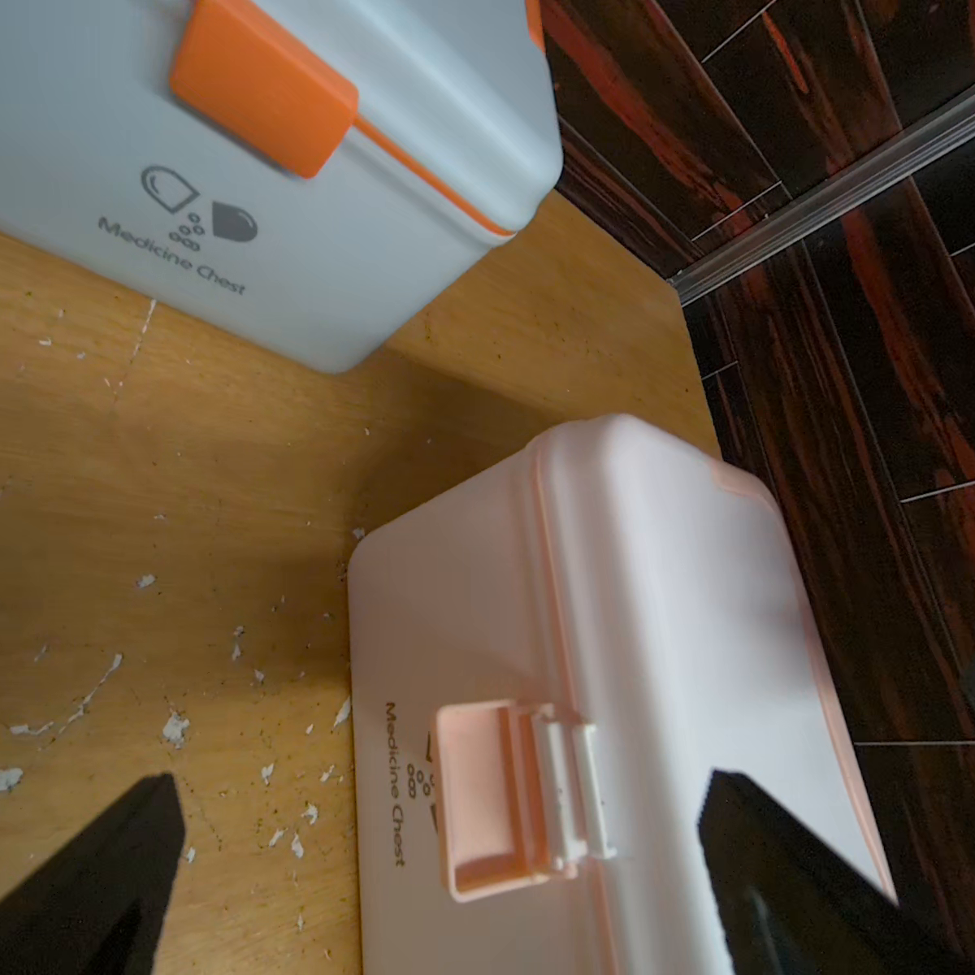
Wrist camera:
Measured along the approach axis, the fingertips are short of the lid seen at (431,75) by 5.3 in.
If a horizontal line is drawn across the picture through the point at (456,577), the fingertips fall below it.
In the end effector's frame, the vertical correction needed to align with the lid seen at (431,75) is 4.7 in up.
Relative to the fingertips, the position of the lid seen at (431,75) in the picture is higher.
